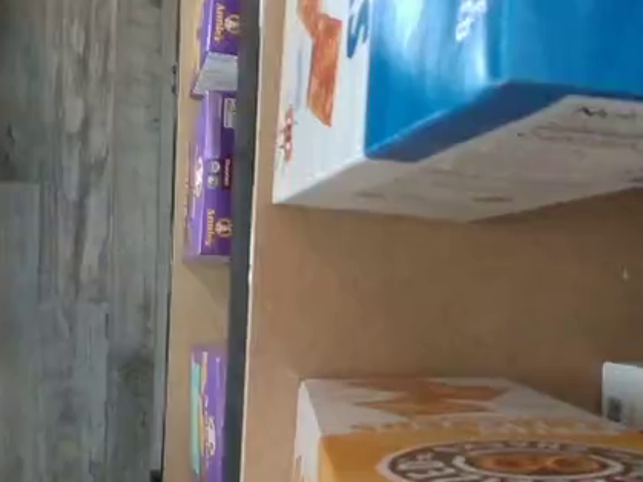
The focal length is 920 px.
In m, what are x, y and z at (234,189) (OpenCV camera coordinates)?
(-0.036, -0.021, 0.384)

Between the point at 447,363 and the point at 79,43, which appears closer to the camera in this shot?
the point at 447,363

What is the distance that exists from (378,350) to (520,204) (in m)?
0.09

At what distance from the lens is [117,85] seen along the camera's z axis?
102.2 cm

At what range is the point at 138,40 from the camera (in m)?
1.03

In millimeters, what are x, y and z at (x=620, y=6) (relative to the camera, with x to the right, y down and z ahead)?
(39, -31, 122)

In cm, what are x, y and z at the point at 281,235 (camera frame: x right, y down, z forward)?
(-1.4, -0.2, 32.8)

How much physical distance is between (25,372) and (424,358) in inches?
29.31

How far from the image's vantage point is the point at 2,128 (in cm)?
99.5

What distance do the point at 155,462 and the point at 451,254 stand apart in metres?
0.75

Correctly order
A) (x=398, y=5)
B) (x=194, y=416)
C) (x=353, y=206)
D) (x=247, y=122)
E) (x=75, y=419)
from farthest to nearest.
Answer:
(x=75, y=419), (x=194, y=416), (x=247, y=122), (x=353, y=206), (x=398, y=5)

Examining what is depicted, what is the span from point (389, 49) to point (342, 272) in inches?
6.12

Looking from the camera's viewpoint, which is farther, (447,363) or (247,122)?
(247,122)

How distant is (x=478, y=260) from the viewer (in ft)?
1.12

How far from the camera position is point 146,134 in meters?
1.03

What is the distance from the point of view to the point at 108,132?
1.02 m

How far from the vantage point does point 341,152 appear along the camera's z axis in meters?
0.22

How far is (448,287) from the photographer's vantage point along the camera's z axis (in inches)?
13.34

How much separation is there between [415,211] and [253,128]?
0.08 m

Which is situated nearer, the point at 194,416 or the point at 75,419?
the point at 194,416

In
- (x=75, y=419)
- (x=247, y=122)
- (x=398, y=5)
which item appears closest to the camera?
(x=398, y=5)

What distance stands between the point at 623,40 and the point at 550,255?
0.760ft

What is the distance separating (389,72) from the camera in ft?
0.60
